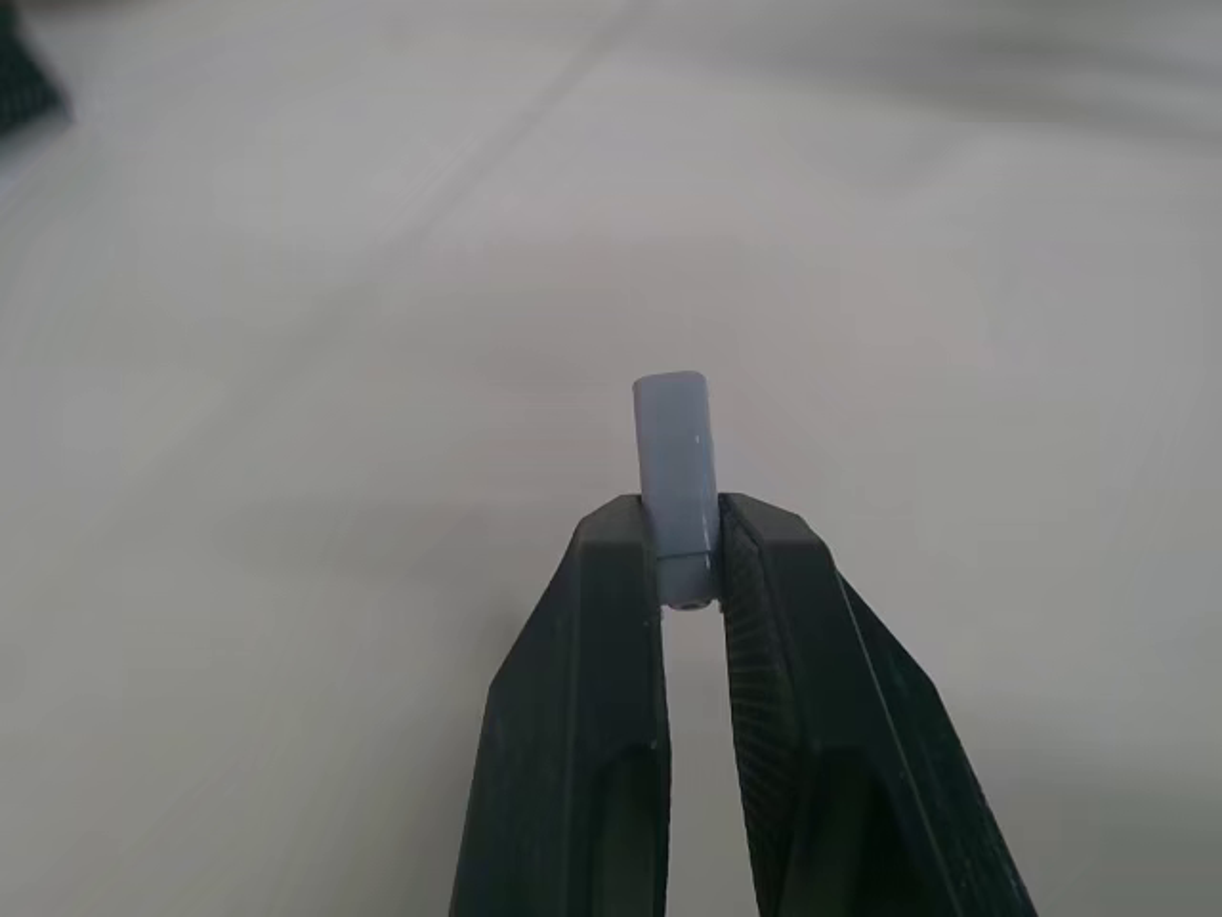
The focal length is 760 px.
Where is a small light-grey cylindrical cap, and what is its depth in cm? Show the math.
Position in the image: (673, 459)
Edge pixels: (668, 373), (690, 608)
Span in the image = √((690 − 668)² + (608 − 373)²) = 236 px
True span ≈ 3.0 cm
Distance from the camera = focal length × true span ÷ span in the image = 760 × 3.0 ÷ 236 = 9.7 cm
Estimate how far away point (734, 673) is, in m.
0.080
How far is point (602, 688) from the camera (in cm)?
6.3
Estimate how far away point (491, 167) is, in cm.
25.8
